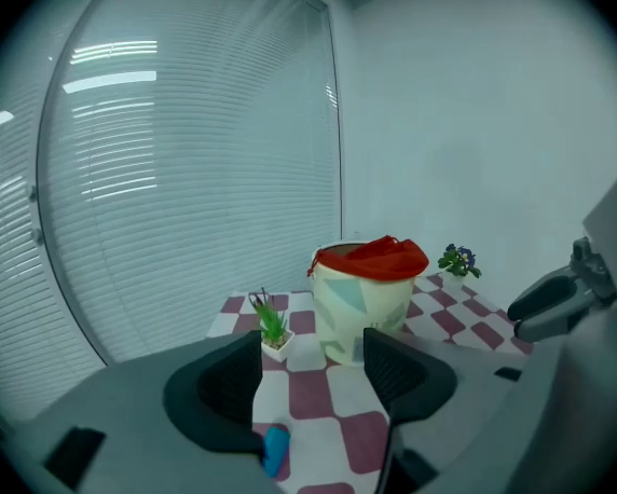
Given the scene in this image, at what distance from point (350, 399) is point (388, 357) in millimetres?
221

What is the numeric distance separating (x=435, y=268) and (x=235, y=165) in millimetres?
1036

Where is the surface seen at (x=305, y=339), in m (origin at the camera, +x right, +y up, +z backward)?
(-0.007, -0.197, -0.317)

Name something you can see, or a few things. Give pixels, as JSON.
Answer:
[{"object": "block", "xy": [274, 450]}]

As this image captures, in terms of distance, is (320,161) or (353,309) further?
(320,161)

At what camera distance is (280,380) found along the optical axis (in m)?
0.23

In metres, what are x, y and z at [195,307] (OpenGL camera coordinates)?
(-0.367, -0.194, -0.450)

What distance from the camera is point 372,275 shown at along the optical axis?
17.7 centimetres

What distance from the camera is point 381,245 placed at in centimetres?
30.8

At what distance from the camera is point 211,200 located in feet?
1.45

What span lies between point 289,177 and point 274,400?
0.65 meters

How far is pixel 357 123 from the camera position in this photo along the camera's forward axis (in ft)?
2.50

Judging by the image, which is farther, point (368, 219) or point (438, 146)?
point (368, 219)

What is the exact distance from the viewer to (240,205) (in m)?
0.50

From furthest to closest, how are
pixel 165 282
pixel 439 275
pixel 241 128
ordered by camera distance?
pixel 439 275, pixel 241 128, pixel 165 282

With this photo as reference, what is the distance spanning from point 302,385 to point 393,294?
0.21m

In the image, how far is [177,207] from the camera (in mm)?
383

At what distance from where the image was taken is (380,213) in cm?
93.7
